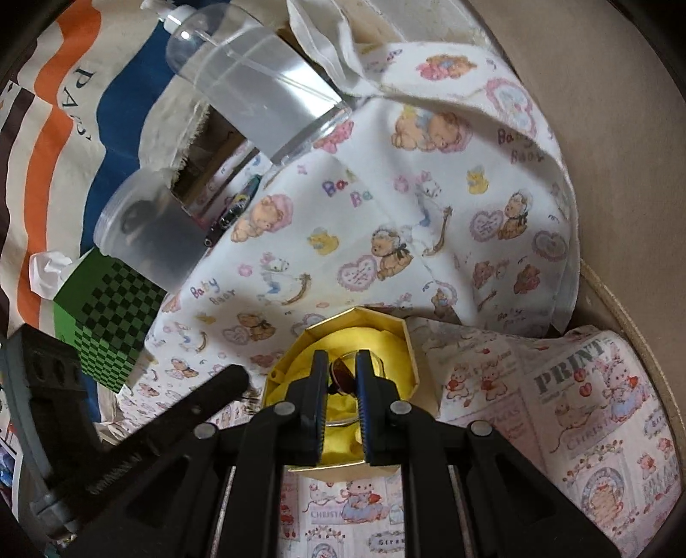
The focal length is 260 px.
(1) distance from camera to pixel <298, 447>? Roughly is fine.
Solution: approximately 7cm
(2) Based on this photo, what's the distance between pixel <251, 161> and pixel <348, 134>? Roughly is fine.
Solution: approximately 15cm
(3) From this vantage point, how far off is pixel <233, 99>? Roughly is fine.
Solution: approximately 14cm
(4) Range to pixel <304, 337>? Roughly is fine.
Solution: approximately 21cm
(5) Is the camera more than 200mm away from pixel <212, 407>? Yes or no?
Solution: no
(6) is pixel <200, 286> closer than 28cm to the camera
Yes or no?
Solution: yes
